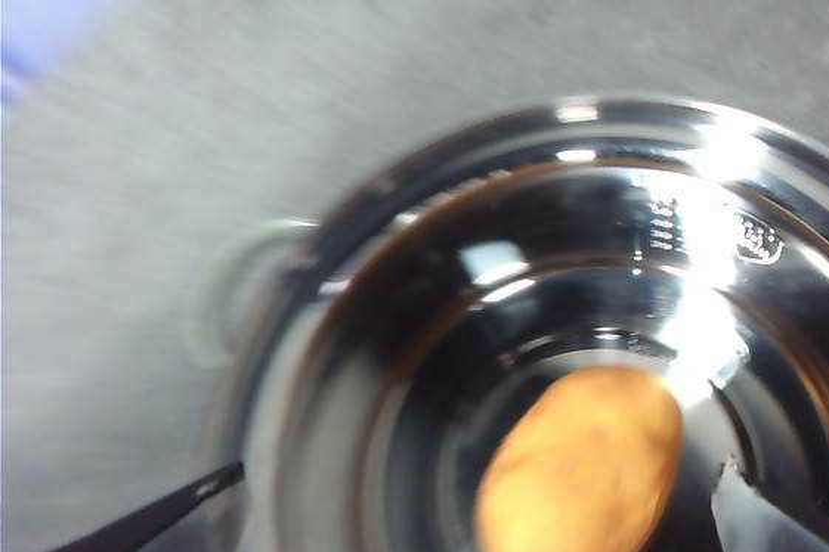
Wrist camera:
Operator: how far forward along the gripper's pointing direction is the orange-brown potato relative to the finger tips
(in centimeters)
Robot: 6.9
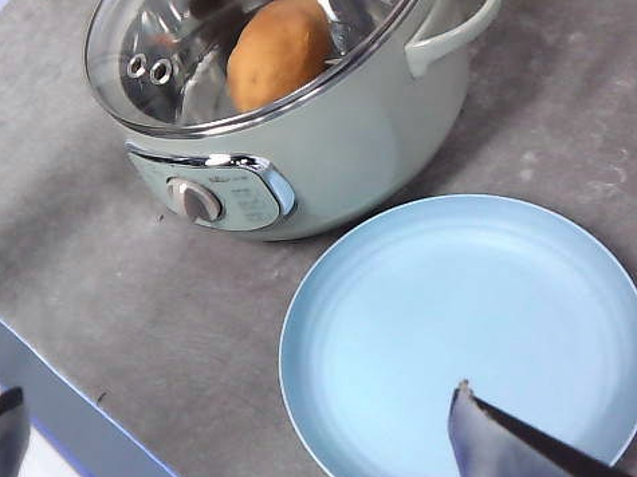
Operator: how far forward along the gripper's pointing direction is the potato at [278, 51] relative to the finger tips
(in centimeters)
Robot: 31.4
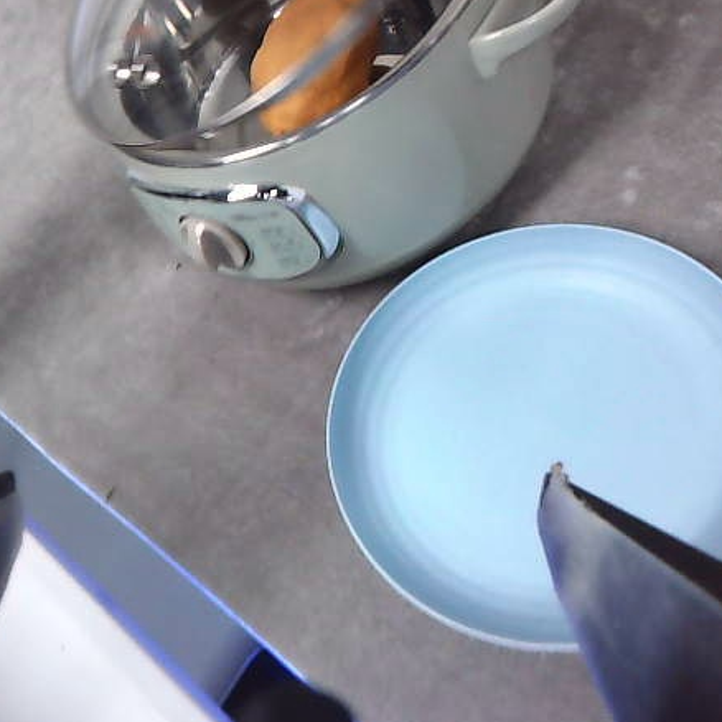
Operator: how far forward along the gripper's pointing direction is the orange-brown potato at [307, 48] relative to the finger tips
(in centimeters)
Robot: 30.7
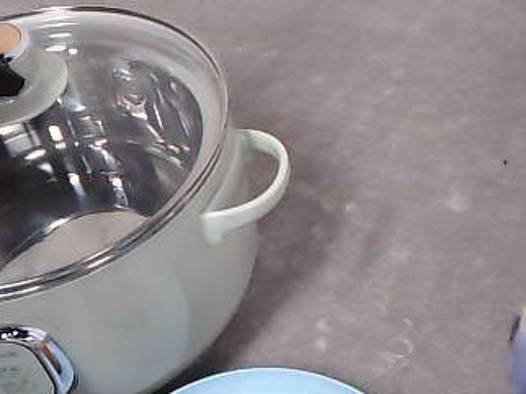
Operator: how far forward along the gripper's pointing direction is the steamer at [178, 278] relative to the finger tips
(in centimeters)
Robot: 22.8
